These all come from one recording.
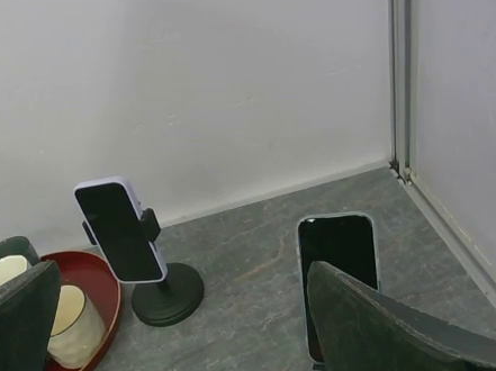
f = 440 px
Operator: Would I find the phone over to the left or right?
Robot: left
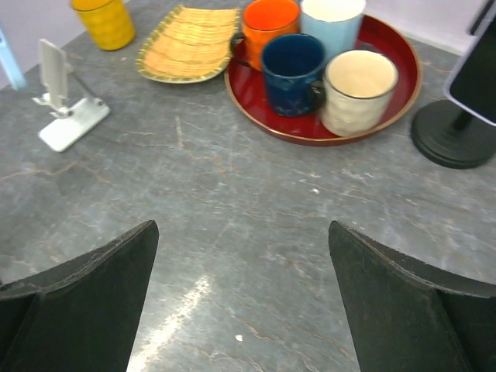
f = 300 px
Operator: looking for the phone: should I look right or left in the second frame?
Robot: right
